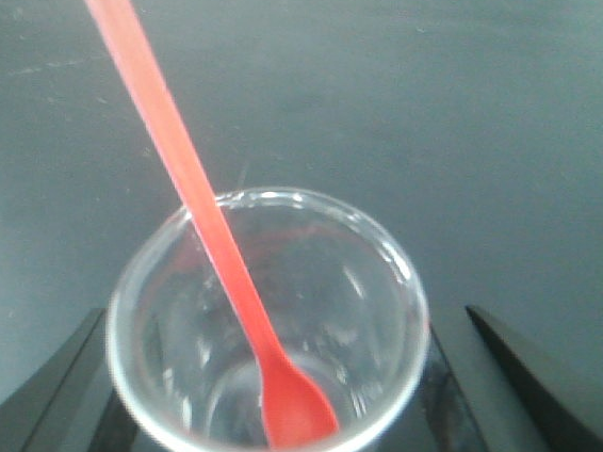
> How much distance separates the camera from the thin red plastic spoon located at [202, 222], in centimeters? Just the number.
9.5
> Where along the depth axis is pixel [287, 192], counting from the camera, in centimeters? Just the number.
22.2
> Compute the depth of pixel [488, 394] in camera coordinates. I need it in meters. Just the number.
0.084
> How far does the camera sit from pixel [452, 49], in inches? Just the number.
11.0
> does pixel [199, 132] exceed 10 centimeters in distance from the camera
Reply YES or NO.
YES
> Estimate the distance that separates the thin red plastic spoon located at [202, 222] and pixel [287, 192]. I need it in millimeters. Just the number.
128
